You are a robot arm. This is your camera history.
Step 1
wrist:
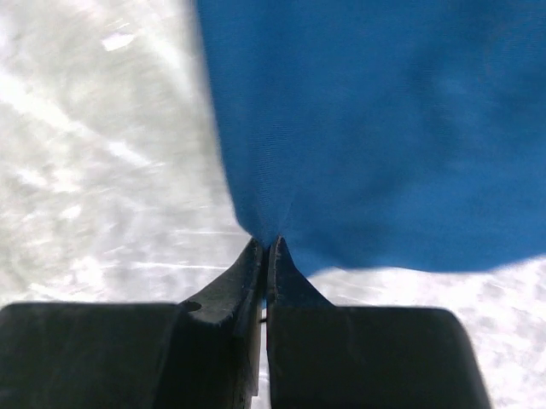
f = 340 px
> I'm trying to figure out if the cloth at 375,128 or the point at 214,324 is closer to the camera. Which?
the point at 214,324
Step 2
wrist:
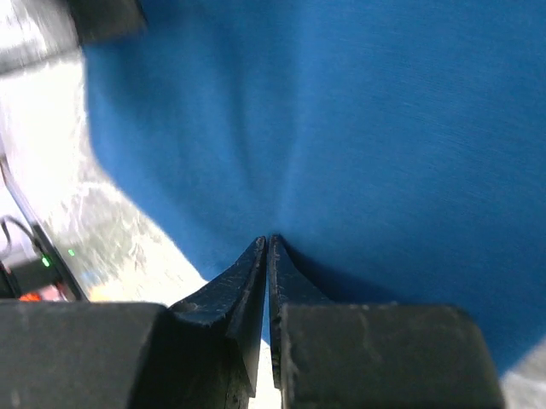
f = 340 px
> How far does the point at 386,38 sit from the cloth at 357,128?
around 3.0 centimeters
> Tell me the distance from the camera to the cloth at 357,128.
around 12.0 centimeters
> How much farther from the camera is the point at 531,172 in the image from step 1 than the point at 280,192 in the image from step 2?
2.4 centimeters
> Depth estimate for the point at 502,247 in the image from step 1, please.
around 19.5 centimeters
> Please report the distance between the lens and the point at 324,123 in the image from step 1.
around 16.1 centimeters
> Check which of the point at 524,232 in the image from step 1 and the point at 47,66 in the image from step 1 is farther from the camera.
the point at 524,232 in the image from step 1
